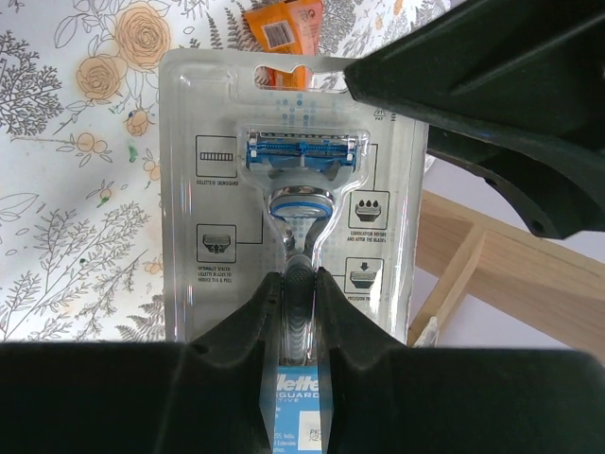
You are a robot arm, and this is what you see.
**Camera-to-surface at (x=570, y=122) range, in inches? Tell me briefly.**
About 4.8 inches.

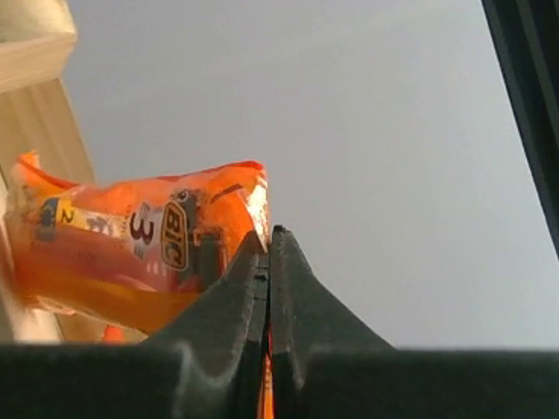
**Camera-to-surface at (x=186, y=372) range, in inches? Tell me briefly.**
About 1.5 inches.

